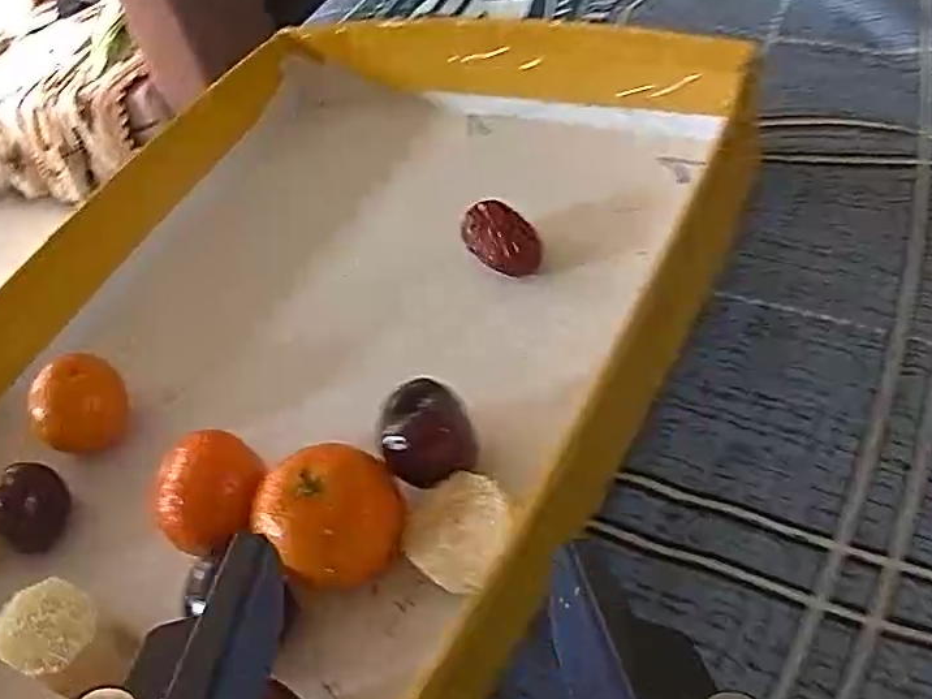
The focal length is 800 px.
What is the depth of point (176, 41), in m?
1.300
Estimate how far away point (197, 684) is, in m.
0.080
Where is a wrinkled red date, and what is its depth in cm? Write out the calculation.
Pixel: (499, 234)
Edges: (467, 210), (538, 270)
Span in pixels = √((538 − 467)² + (270 − 210)²) = 93 px
True span ≈ 3.0 cm
Depth = focal length × true span ÷ span in pixels = 800 × 3.0 ÷ 93 = 25.8 cm
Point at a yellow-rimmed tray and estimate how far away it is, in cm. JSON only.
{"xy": [275, 264], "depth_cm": 29.9}
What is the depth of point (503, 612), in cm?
15.3
